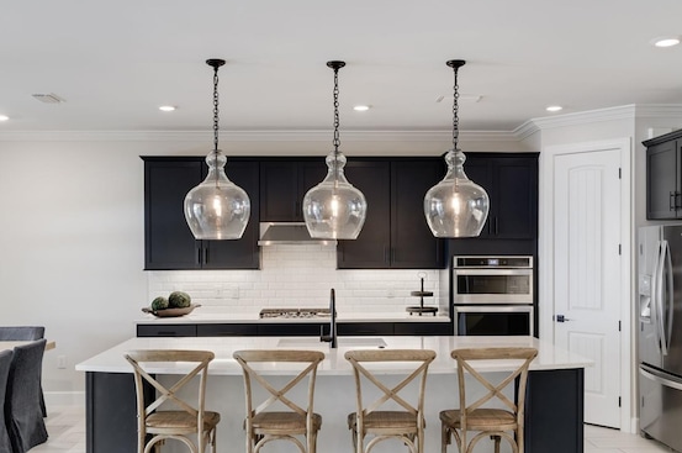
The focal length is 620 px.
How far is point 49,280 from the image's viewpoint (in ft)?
20.4

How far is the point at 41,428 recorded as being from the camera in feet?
16.3

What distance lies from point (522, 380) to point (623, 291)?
2.40 meters

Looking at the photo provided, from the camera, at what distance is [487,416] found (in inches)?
134

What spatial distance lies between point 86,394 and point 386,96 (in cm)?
296

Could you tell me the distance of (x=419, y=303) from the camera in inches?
247

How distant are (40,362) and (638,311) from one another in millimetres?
4933

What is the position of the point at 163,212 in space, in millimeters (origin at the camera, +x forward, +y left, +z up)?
(5995, 1717, 131)

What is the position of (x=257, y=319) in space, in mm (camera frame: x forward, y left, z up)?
(5722, 775, -855)

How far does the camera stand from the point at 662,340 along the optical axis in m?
4.72

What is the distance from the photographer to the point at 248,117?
221 inches

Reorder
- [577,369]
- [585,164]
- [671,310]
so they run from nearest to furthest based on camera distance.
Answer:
[577,369]
[671,310]
[585,164]

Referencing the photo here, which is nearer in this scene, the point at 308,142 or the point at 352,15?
the point at 352,15

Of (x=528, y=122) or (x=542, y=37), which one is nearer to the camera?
(x=542, y=37)

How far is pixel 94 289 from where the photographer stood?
6.24 m

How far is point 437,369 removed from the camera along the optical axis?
342cm

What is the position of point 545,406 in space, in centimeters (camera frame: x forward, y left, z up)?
(369, -122, -107)

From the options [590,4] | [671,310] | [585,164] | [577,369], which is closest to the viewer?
[590,4]

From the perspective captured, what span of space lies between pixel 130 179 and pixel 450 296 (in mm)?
3389

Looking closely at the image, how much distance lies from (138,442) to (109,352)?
2.41 feet

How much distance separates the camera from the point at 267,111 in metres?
5.34

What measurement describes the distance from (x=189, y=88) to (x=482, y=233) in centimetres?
295

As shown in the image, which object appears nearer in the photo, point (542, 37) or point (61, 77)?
point (542, 37)
